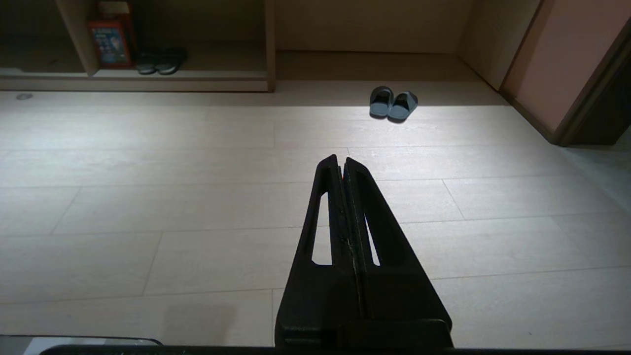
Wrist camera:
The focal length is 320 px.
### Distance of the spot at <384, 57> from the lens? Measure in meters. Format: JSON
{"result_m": 1.9}

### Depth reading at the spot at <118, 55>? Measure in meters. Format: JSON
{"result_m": 1.5}

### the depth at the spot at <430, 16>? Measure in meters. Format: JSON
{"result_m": 1.9}

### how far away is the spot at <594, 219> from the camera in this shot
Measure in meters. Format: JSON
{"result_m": 1.0}

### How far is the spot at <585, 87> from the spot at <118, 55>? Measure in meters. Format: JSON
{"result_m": 2.0}

